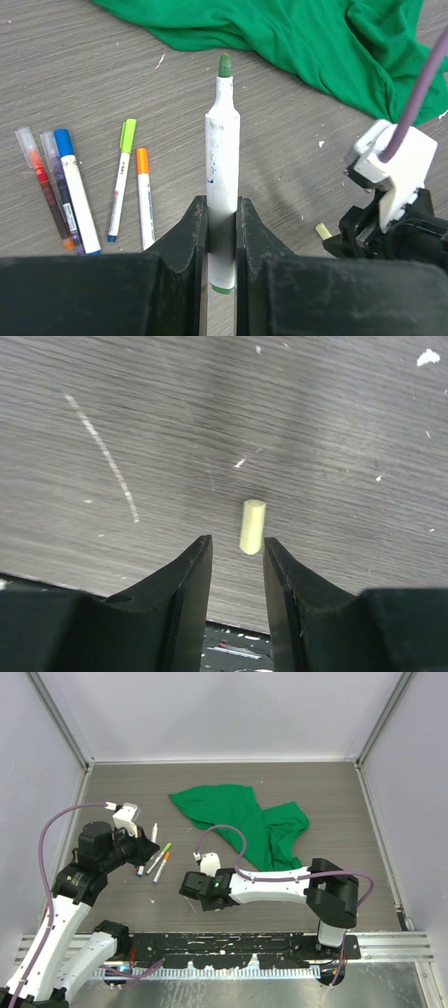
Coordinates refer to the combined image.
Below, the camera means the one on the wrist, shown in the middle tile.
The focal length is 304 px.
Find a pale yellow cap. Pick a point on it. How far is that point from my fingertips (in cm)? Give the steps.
Where the fingertips would meet: pixel (236, 544), depth ≈ 14.9 cm
Pale yellow cap: pixel (252, 526), depth ≈ 17.6 cm
Ahead = object depth - fingertip depth = 17.6 - 14.9 = 2.7 cm
Right of the fingertips ≈ 0.9 cm
Down from the fingertips ≈ -0.7 cm
Distance = √(ahead² + right² + down²) = √(2.7² + 0.9² + (-0.7)²) = 2.9 cm
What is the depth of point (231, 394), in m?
0.155
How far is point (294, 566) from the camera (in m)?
0.103
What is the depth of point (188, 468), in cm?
17.0
